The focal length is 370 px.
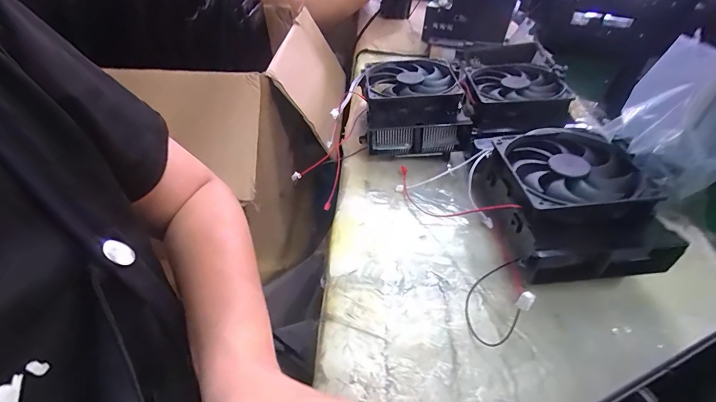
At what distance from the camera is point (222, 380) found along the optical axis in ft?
0.572

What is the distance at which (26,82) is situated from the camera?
0.614 ft

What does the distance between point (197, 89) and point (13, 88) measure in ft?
1.406

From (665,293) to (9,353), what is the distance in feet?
1.580

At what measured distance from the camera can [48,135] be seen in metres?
0.190

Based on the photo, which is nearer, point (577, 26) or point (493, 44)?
point (493, 44)

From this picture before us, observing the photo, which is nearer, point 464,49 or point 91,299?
point 91,299

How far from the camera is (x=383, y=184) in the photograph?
469 mm

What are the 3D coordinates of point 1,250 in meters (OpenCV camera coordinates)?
(-0.146, 0.020, 0.152)

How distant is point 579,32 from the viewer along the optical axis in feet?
2.902

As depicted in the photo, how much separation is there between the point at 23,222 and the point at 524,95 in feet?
1.753

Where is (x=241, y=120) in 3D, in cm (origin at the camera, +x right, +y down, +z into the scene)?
(-18.5, -12.8, 59.0)

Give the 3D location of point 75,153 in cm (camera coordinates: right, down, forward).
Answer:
(-15.6, -2.6, 20.4)

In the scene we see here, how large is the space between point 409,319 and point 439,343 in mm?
32

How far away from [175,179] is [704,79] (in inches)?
21.34

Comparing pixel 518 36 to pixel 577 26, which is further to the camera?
pixel 577 26

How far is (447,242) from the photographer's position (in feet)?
1.313

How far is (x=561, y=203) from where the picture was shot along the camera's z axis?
0.330 meters

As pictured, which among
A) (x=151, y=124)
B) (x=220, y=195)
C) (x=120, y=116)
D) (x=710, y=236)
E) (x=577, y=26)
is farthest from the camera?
(x=577, y=26)

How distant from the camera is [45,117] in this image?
0.192m

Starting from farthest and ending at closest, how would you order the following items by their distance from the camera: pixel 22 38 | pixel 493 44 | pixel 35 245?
1. pixel 493 44
2. pixel 22 38
3. pixel 35 245

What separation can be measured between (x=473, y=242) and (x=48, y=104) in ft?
1.208

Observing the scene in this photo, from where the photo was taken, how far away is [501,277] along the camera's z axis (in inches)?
14.56
